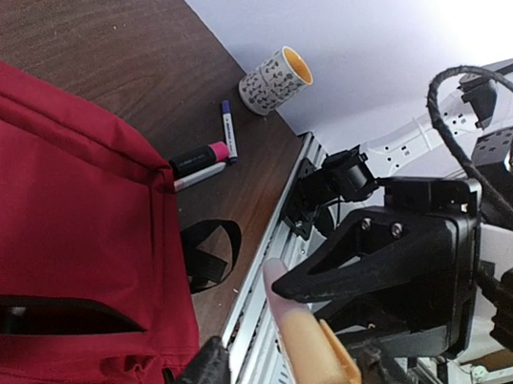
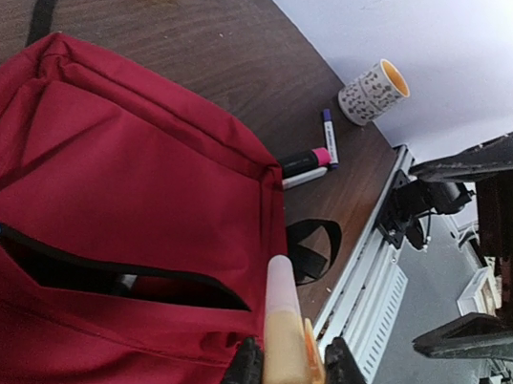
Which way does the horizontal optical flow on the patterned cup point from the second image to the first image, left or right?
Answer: Left
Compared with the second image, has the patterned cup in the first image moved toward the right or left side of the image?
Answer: Left
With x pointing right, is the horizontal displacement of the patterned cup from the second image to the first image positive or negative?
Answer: Negative
